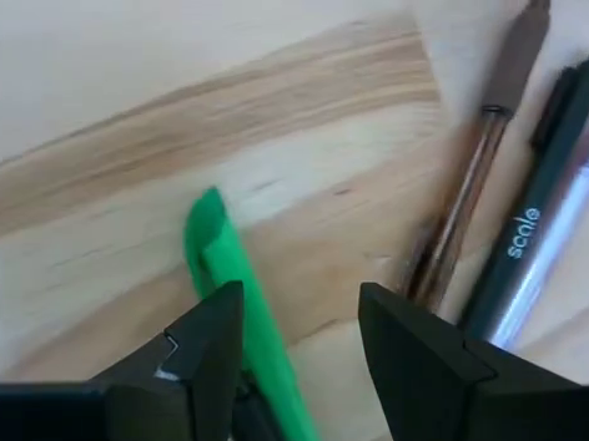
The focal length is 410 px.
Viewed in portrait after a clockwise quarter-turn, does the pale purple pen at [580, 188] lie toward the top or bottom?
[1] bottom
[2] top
[1]
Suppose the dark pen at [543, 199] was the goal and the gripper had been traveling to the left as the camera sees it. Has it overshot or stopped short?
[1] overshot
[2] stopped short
[1]
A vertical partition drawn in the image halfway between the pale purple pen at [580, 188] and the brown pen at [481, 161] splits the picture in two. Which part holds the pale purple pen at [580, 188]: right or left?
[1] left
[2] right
[2]
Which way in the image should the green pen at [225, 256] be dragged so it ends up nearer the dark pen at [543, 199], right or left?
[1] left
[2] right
[2]
